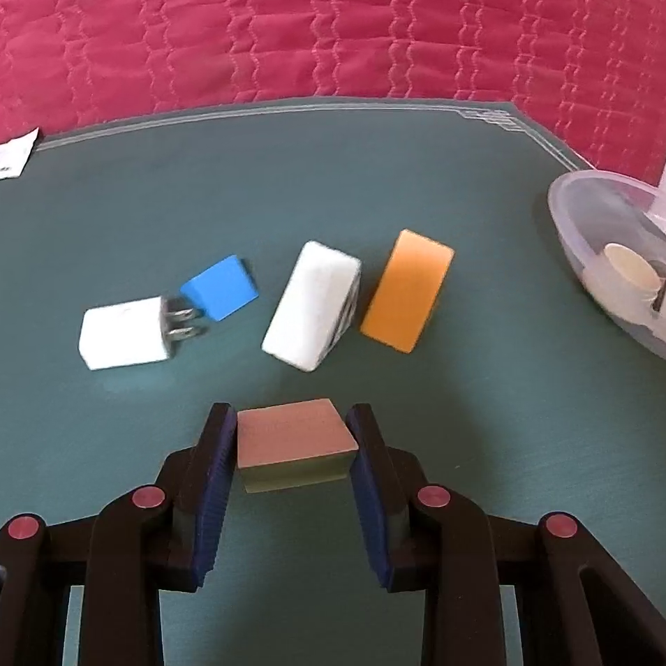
If pixels are streamed from the bottom row upward, does the white charger plug arrive after the small brown block seen at 296,440?
yes
To keep the white charger plug in the shot while discarding one half, right or left, which half goes?
right
Passing an item from the spot of the white block seen at 309,304 to the spot of the white charger plug, which image direction does it move: left or right?
left
Does dragging the blue block seen at 220,287 leftward take it away from the middle of the image?
yes
From the camera's view, which side of the blue block seen at 220,287 should I push, left or right, to slide it away from the orange block seen at 405,291?
right
